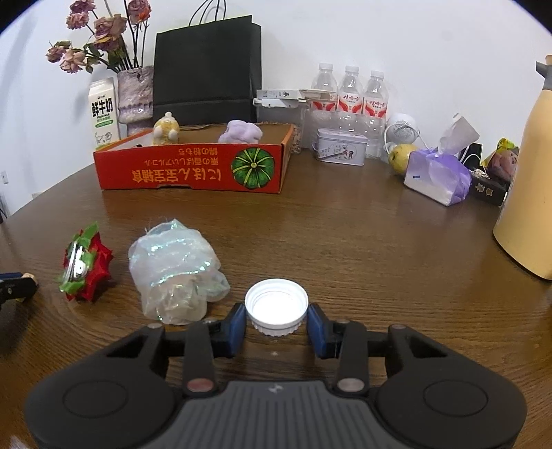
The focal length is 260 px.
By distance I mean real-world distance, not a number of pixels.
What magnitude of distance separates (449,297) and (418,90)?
57.3 centimetres

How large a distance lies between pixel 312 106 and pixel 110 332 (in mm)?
566

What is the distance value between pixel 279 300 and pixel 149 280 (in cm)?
7.7

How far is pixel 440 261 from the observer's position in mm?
236

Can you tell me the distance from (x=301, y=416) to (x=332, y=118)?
60.6 cm

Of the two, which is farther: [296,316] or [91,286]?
[91,286]

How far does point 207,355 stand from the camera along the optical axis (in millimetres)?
71

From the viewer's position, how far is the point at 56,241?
0.791ft

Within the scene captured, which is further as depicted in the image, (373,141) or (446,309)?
(373,141)

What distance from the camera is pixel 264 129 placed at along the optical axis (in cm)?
50.4

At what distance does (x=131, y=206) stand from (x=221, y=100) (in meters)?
0.322

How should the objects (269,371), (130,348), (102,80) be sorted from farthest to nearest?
1. (102,80)
2. (269,371)
3. (130,348)

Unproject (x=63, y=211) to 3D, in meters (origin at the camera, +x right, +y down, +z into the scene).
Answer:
(-0.353, -0.063, 0.314)

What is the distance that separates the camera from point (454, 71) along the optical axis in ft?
1.386

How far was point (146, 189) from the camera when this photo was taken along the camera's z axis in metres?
0.366

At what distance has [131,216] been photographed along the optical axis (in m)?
0.293

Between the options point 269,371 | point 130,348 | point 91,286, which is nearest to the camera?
point 130,348

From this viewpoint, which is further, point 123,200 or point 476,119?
point 476,119

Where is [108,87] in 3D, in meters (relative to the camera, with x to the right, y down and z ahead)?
(-0.434, -0.417, 0.454)

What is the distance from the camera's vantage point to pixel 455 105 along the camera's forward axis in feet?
1.565

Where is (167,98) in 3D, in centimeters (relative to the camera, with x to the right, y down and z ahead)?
(-25.8, -35.7, 49.2)

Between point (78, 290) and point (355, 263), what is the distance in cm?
24.4

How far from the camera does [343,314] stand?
0.587 feet
